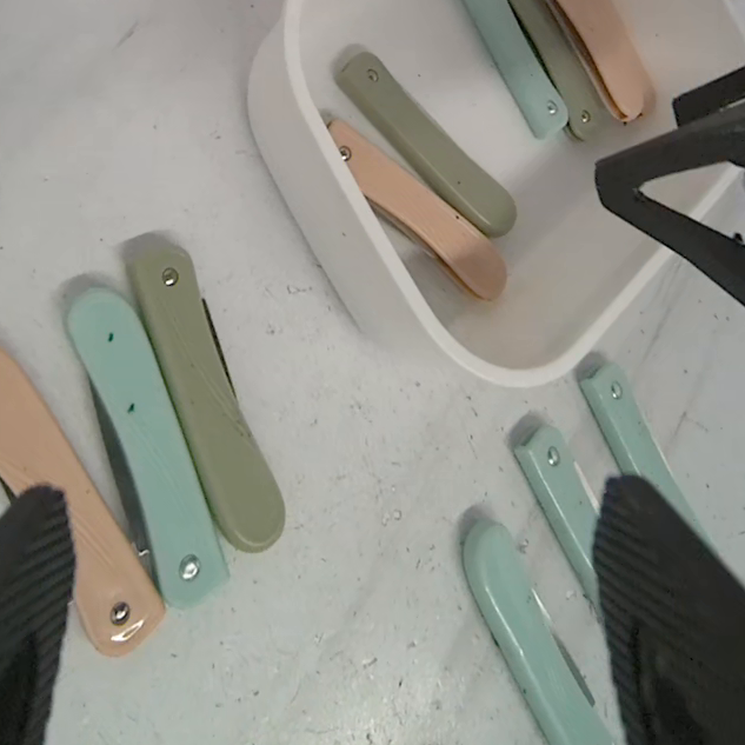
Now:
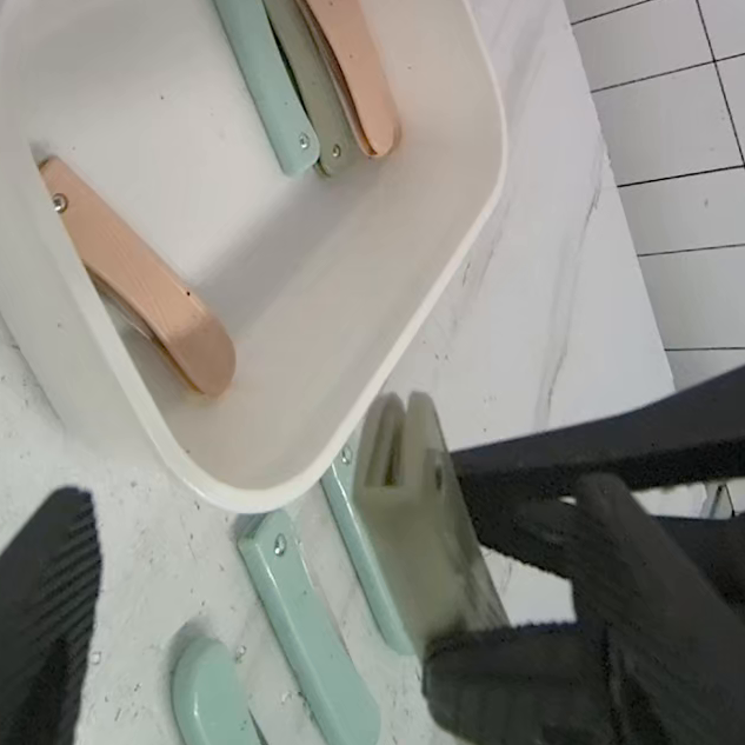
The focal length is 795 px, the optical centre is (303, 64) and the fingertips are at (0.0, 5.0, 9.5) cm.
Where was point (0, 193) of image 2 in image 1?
[298, 147]
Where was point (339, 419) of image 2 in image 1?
[592, 321]
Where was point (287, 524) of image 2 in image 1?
[558, 440]
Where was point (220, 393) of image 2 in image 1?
[496, 299]
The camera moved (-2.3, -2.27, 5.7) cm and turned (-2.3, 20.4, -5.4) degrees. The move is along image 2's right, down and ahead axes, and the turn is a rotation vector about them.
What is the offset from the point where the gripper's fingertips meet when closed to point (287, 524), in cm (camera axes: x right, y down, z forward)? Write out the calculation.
Same point in image 1: (558, 440)
Lens distortion: small
Without the rotation = (558, 440) rotated by (2.3, -20.4, 5.4) degrees = (233, 396)
Parallax in y = 396 - 524 = -128 px
Pixels from centre = 396 - 64 = 332 px
Depth = (focal length * move down - pixels from centre * move ahead) / parallax = (795 * (-2.27) - 332 * 5.7) / (-128) = (-1804.65 - 1892.4) / (-128) = -3697.05 / (-128) = 28.9 cm
Right of the camera ~ -0.6 cm
Down from the camera ~ 15.7 cm
From the fingertips = (right, down, depth) - fingertips = (-0.6, 15.7, 28.9) - (0.0, 5.0, 9.5) = (-0.6, 10.7, 19.4) cm
Between the fingers? no
